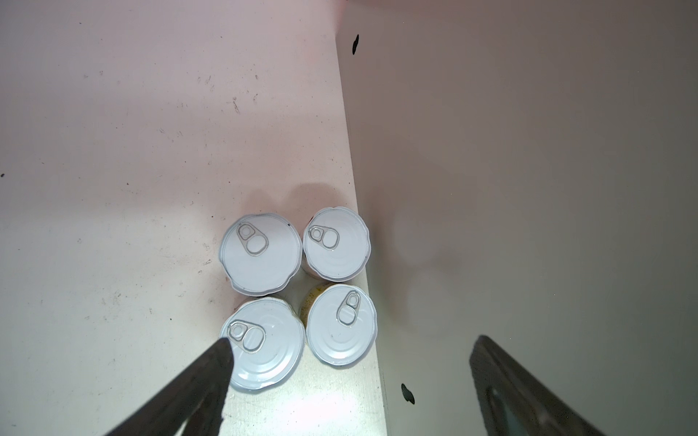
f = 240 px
Of the two, point (252, 192) and point (553, 298), the one nearest the camera is point (553, 298).
The distance from the camera to point (76, 293) comes out to twenty-three centimetres.
Of the two, point (597, 340) and point (536, 382), the farther is point (597, 340).
In this photo, of point (433, 83) and point (271, 132), the more distant one is point (271, 132).
